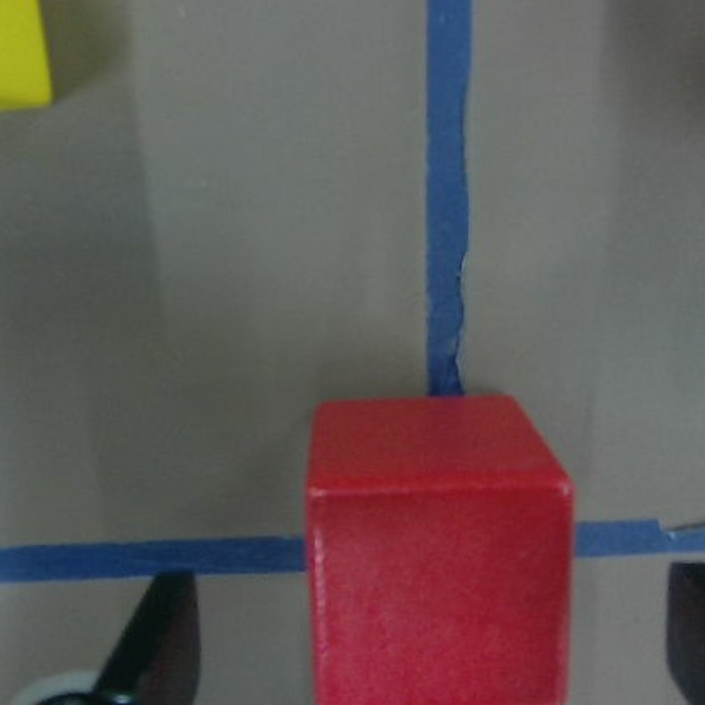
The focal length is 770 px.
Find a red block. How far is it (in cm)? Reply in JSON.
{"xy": [440, 497], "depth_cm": 14.7}
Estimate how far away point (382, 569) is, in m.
0.149
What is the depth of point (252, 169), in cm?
18.0
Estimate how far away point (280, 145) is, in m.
0.179
